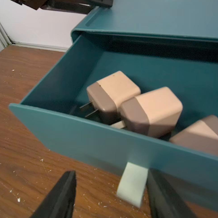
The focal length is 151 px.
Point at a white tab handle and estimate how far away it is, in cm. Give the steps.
Position in the image: (131, 183)
Endpoints: (120, 180), (144, 188)
Span in the image = sqrt((144 - 120)**2 + (188 - 180)**2) = 25 px
Real span ~ 1.6 cm
Depth = focal length * real span / span in the image = 151 * 1.6 / 25 = 9.7 cm
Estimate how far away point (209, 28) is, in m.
0.138
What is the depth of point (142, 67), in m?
0.207
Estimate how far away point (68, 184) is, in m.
0.086
